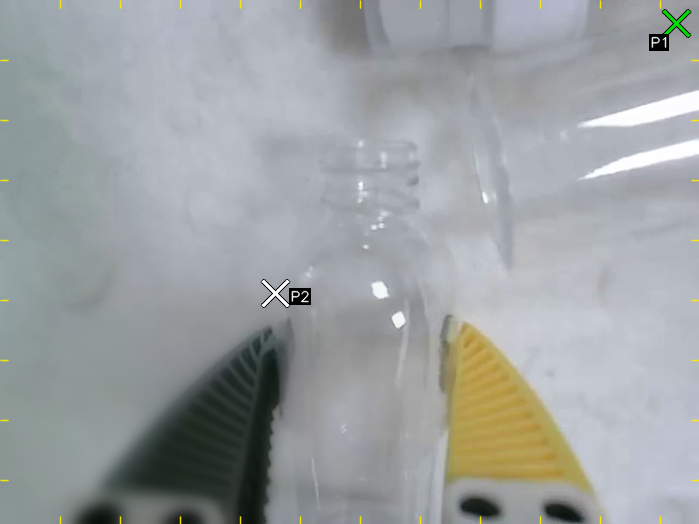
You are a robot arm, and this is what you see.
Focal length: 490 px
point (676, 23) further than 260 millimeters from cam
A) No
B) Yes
A)

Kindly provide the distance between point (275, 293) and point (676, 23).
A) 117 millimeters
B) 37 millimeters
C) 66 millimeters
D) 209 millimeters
A)

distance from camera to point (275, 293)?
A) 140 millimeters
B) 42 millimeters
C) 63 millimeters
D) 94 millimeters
A)

